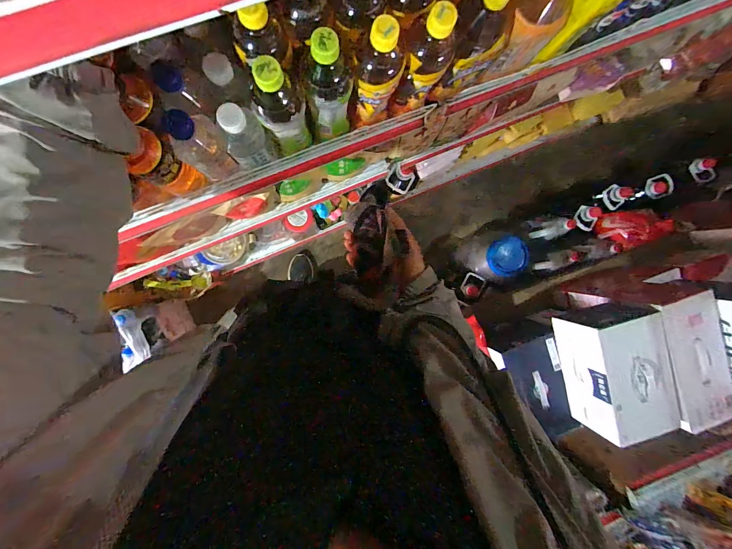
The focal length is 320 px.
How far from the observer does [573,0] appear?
448mm

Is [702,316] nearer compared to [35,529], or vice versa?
[35,529]

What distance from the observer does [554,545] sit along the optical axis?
8.46 inches

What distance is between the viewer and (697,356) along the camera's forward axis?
73.2 centimetres

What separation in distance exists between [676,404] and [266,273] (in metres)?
1.410

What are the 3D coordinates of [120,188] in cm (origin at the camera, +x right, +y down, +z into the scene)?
(-27.1, -9.4, 35.5)

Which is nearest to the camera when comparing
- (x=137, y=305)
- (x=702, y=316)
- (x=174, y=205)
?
(x=174, y=205)

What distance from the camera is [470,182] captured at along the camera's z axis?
144.4 cm

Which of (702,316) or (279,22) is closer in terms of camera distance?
(279,22)

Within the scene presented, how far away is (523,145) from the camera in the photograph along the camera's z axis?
131.1cm

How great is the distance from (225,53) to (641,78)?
144.9 centimetres

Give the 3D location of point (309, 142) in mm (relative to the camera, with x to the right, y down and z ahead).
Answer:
(-91, -214, 524)

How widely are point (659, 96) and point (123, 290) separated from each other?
251.4 centimetres

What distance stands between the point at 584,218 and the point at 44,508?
63.18 inches

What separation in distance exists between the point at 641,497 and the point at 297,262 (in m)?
1.525

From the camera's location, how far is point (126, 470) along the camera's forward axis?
0.735ft

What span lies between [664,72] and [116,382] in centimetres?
164.6

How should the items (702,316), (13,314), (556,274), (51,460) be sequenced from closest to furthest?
(51,460), (13,314), (702,316), (556,274)

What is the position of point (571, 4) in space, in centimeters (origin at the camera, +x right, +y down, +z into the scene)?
(28.6, -37.7, 45.1)

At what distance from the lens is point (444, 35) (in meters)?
0.374

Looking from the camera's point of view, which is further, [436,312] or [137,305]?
[137,305]

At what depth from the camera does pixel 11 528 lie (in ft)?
0.568

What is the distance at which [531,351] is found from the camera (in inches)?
36.69
